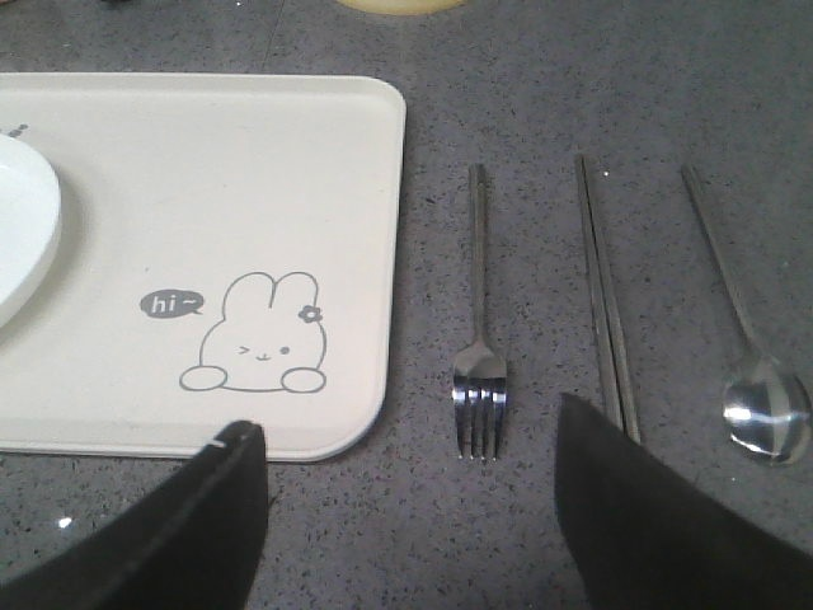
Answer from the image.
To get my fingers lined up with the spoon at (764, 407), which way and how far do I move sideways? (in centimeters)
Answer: Just about 15.3 centimeters to the right.
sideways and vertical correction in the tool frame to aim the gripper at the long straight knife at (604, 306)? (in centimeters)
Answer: The gripper should go 9.5 centimeters to the right and 4.5 centimeters down.
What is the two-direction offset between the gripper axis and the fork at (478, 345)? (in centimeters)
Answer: Aligning the claw with the fork at (478, 345) in the gripper's frame takes 3.2 centimeters to the right and 5.8 centimeters down.
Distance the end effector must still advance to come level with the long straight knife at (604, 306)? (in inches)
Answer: Looks like 7.4 inches.
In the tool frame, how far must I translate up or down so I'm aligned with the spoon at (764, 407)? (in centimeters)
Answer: For the arm to point straight at the spoon at (764, 407), its up/down shift in the tool frame is 7.3 centimeters down.
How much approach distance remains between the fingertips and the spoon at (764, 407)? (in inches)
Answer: Approximately 5.6 inches.
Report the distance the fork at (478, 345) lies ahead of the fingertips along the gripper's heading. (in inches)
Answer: That'd be 6.8 inches.
